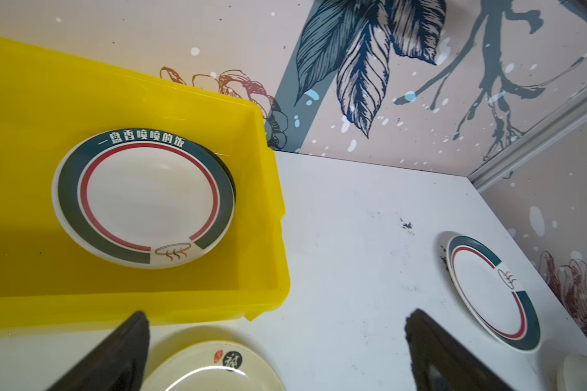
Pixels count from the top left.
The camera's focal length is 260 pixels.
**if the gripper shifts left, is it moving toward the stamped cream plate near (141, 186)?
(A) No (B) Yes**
B

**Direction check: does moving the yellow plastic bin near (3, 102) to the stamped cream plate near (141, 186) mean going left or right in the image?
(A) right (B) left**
A

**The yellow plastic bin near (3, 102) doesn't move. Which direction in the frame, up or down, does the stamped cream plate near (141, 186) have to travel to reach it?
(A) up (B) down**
A

